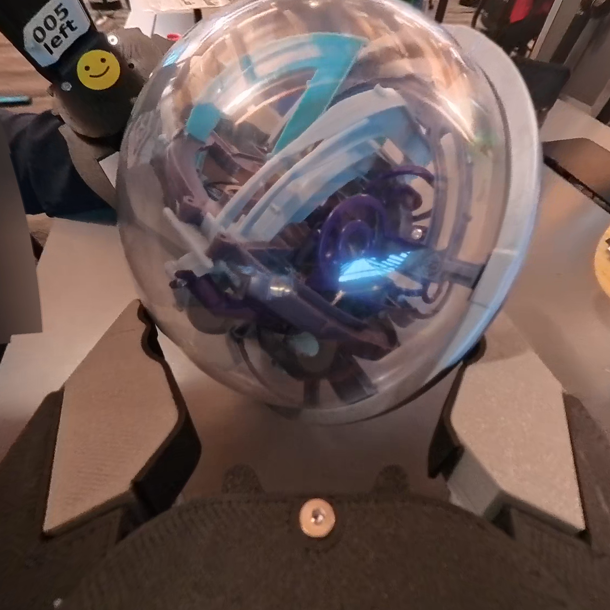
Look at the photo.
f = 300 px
I'd like the distance from the camera to the spot at pixel column 571, row 47. Roughly is fine. Reply in plain English.
55 centimeters from the camera.

Work out how far the spot at pixel column 148, row 15 is from the spot at pixel column 571, row 47. Roughly is fine. Reply in plain English.
Just about 96 centimeters.

distance from the spot at pixel column 411, row 315 to the spot at pixel column 59, row 217? Roughly is fine. Reply in plain English.
37 centimeters or so.

